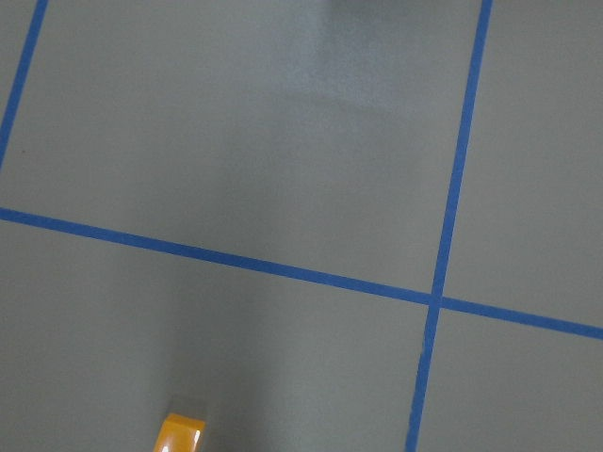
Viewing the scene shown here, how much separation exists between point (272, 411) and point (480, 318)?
0.639 ft

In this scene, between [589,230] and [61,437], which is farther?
[589,230]

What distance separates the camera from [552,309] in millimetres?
381

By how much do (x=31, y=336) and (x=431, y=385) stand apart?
1.119ft

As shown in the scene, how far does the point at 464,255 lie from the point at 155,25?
0.345 meters

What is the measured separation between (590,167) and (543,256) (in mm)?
94

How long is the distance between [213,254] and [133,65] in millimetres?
185

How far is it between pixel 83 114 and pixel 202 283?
184mm

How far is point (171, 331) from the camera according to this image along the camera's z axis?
370 mm

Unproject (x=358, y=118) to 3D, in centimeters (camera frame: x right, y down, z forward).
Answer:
(5.0, -9.6, 39.1)

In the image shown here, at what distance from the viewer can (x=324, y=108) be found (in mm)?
391

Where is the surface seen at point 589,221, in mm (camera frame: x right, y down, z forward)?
(256, -3, 389)

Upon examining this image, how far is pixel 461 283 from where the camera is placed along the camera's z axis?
38.0 centimetres

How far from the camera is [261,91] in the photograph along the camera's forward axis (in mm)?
391

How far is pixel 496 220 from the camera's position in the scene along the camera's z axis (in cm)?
38.6

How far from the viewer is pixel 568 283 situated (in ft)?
1.257

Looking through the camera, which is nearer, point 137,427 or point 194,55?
point 137,427

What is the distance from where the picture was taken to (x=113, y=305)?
0.371 metres

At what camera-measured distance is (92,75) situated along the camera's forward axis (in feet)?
1.274

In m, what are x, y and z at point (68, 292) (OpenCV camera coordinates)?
(-0.200, 0.058, 0.371)
